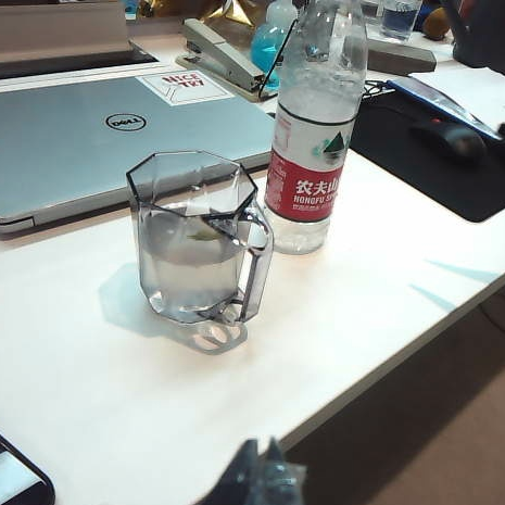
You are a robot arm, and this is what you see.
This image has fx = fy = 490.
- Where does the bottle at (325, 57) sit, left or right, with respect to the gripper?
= right
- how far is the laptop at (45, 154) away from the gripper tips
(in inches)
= 17.7
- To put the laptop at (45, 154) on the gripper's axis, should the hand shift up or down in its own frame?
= down
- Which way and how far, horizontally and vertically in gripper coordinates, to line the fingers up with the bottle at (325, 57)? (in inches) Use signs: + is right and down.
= 0.7, -1.5
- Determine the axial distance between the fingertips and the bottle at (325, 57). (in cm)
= 29.8
